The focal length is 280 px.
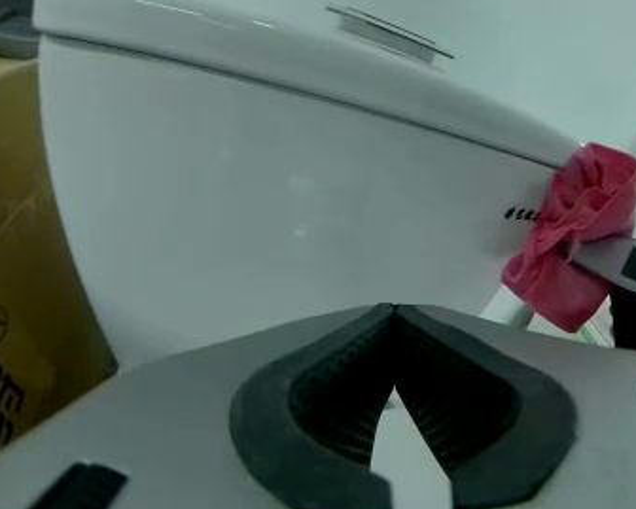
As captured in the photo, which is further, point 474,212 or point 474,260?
point 474,260

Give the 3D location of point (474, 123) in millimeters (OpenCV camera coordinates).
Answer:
(80, -65, 122)

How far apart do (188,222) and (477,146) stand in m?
0.17

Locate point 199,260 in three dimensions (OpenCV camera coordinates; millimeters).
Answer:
(-71, 5, 178)

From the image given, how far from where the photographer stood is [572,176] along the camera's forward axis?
0.14 metres

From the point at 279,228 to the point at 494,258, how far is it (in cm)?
16.8

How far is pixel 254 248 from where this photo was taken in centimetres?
17.3

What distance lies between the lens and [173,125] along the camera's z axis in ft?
0.39

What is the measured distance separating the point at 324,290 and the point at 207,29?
165 mm

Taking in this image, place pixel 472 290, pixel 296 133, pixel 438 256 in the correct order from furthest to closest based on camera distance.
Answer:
1. pixel 472 290
2. pixel 438 256
3. pixel 296 133

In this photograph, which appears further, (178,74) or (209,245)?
(209,245)

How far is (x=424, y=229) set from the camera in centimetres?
17.4

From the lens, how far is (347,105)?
0.376 feet

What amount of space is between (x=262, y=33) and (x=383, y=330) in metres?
0.12

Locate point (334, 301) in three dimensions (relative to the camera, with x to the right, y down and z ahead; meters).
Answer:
(0.011, 0.033, 0.209)

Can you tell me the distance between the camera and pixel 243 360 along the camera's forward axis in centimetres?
8.4

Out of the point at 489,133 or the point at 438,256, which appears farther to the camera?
the point at 438,256

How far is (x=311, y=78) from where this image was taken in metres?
0.10

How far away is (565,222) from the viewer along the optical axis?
14.2cm

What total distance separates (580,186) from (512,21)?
0.28m

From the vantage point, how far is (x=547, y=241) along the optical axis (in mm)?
152

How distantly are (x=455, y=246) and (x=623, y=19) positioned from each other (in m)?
0.54

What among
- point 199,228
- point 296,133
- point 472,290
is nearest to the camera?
point 296,133
